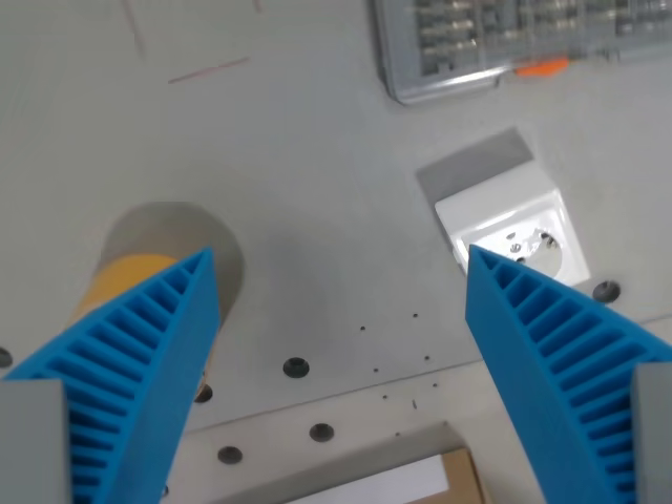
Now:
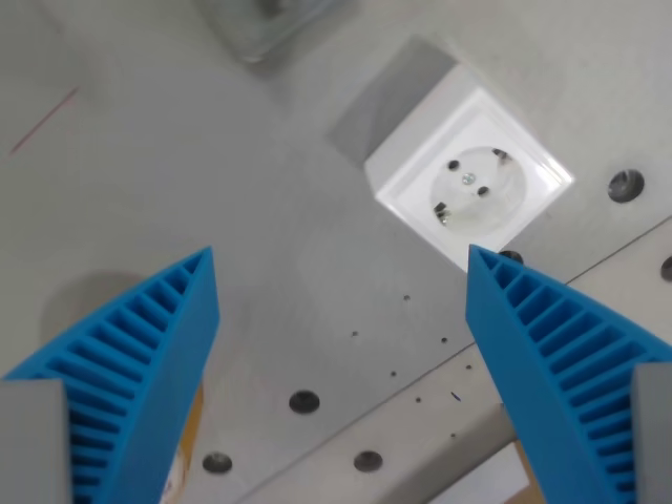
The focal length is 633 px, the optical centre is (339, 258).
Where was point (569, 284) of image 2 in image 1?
hidden
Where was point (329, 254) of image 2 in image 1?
[374, 260]
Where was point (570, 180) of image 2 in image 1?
[587, 275]
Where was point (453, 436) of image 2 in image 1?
[397, 434]
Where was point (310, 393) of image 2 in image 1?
[303, 362]
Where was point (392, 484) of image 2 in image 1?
[331, 458]
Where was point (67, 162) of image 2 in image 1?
[210, 110]
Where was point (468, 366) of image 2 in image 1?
[435, 384]
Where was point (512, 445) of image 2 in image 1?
[440, 456]
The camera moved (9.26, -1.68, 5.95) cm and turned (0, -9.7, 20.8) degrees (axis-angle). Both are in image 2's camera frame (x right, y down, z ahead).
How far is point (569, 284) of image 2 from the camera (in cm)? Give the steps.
In image 1: hidden, so can't triangulate
Depth ≈ 34.7 cm
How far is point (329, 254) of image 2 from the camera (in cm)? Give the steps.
In image 1: (374, 260)
Lens distortion: small
With the camera's turn undone = (374, 260) rotated by (0, 9.7, -20.8) degrees = (480, 228)
Parallax in x = 480 - 329 = 151 px
Pixels from centre = 480 - 339 = 141 px
Depth = (focal length · move right - pixels from centre · move ahead) / parallax = (633 · 9.26 - 141 · 5.95) / 151 = (5861.58 - 838.95) / 151 = 5022.63 / 151 = 33.3 cm
